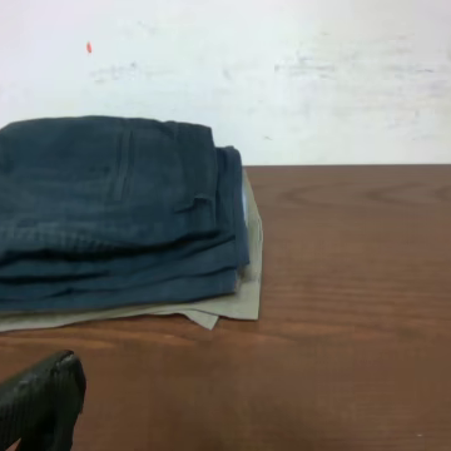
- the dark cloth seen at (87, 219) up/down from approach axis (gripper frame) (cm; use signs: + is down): 6.9
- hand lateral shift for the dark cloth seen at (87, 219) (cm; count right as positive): -15.5
